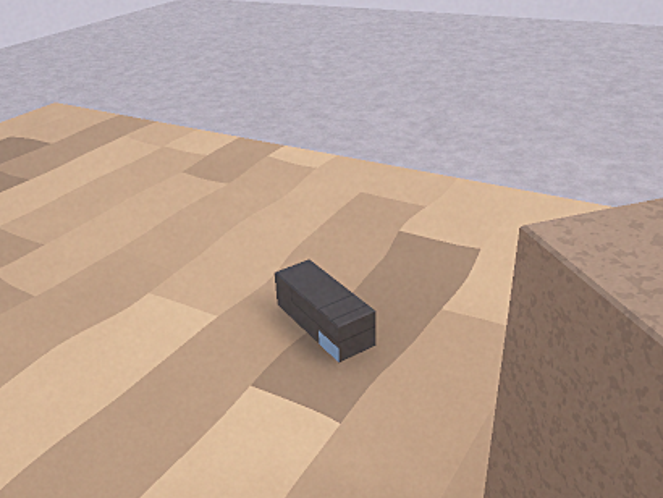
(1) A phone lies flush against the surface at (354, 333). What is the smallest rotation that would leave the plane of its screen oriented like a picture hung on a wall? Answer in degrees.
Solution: 0°.
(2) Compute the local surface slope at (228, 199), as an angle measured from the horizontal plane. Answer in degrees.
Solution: 0°.
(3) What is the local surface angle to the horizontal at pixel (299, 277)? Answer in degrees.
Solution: 0°.
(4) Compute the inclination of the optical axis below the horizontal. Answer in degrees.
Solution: 30°.
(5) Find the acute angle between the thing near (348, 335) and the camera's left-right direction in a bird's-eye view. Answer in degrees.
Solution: 56°.
